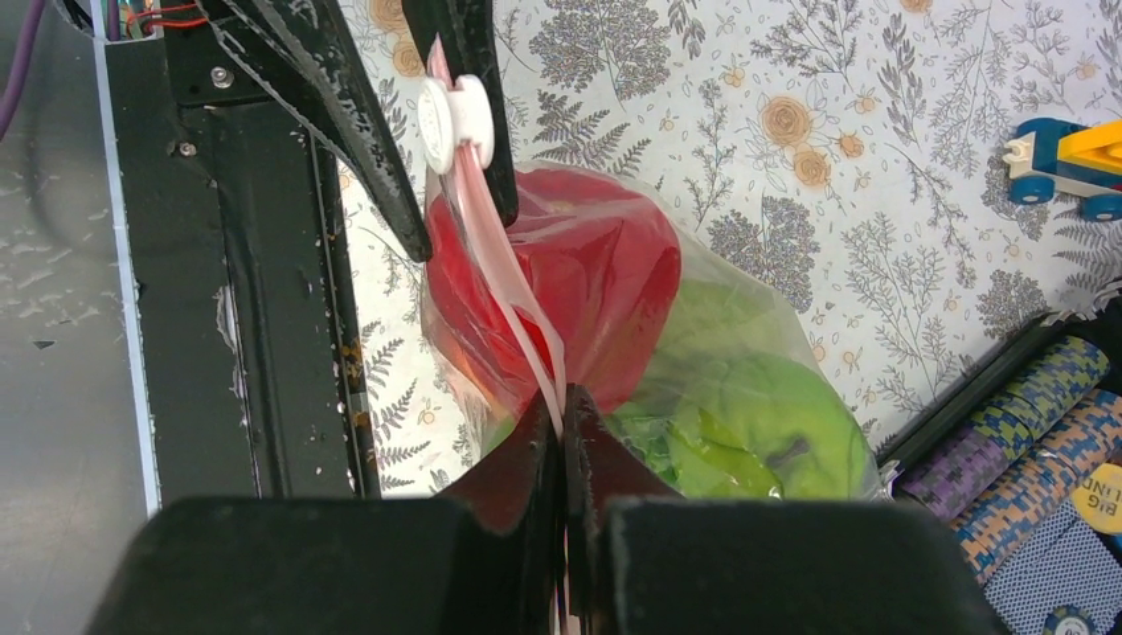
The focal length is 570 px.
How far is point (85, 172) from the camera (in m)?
0.38
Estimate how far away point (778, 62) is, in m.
0.44
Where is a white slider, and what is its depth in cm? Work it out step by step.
Position in the image: (454, 111)
Edge pixels: (419, 129), (491, 116)
Size in the image = √((491 - 419)² + (129 - 116)²) = 73 px
Real size ≈ 1.4 cm
Distance from the camera = focal length × real size / size in the image = 570 × 1.4 / 73 = 10.9 cm
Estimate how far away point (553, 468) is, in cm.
8.8
